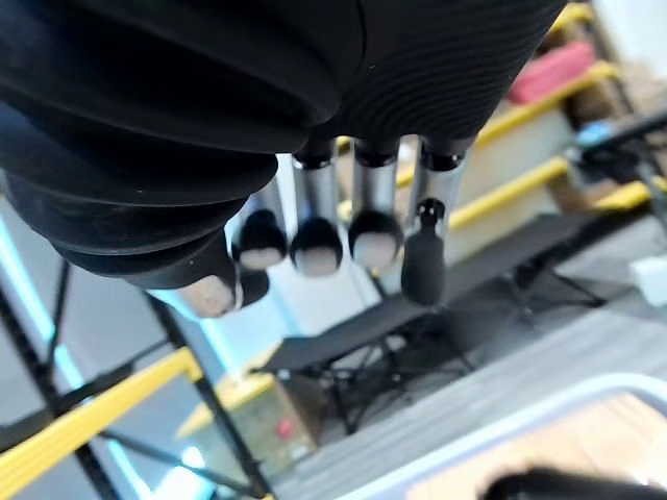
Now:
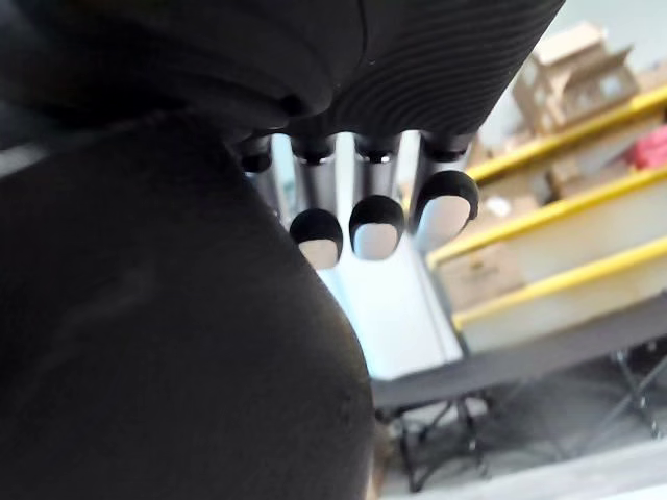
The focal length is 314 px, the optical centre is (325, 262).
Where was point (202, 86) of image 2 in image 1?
on the gripper
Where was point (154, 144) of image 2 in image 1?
moved
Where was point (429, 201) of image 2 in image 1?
moved
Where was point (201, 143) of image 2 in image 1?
moved
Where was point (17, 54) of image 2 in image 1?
on the gripper
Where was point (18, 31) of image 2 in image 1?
on the gripper
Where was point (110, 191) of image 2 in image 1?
moved
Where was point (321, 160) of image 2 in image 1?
on the gripper
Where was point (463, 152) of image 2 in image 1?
on the gripper
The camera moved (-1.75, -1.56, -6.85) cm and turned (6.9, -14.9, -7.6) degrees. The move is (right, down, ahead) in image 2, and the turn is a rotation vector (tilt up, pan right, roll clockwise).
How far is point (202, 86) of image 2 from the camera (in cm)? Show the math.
Same point in image 1: it moves with the camera, so can't triangulate
Depth ≈ 5.2 cm
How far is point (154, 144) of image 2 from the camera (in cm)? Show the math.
Same point in image 1: it moved, so can't triangulate
Depth ≈ 5.9 cm
